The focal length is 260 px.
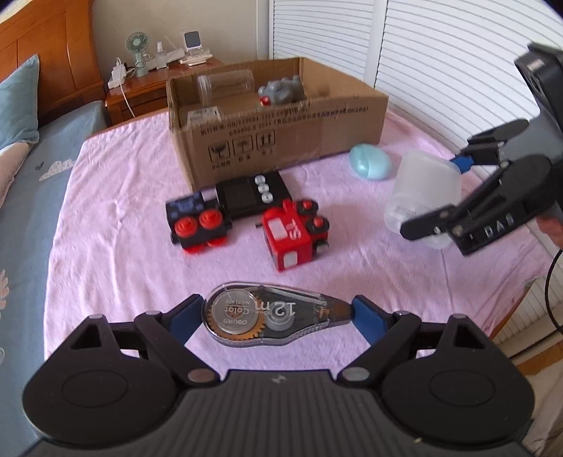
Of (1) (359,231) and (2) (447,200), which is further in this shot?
(1) (359,231)

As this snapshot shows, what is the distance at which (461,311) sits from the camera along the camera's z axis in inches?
6.95

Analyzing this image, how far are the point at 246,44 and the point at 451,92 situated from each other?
1.105 m

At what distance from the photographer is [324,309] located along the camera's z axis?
0.139 meters

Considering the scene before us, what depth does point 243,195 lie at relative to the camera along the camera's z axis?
0.254 m

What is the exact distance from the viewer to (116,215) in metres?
0.249

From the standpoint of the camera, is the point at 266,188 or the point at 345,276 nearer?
the point at 345,276

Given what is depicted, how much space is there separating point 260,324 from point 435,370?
0.096 m

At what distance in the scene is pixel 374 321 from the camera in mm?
114

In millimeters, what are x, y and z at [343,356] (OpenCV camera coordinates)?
(45, 83, 164)

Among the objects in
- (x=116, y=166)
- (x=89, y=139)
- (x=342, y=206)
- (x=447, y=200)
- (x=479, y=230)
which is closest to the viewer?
(x=479, y=230)

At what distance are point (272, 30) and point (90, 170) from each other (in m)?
1.213

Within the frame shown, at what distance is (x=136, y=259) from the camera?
0.214 metres

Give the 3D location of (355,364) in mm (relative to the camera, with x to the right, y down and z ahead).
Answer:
(21, 35, 64)

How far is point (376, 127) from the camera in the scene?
0.967ft

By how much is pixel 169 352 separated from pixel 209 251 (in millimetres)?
156

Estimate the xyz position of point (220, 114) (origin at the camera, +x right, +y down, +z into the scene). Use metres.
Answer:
(-0.079, -0.165, 0.323)

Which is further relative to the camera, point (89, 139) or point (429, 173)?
point (89, 139)

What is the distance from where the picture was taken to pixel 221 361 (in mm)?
162

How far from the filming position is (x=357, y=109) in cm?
26.5

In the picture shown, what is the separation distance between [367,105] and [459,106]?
14.47 inches

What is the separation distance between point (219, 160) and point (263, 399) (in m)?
0.233

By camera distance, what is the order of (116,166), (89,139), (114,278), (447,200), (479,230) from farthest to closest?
(89,139) → (116,166) → (114,278) → (447,200) → (479,230)
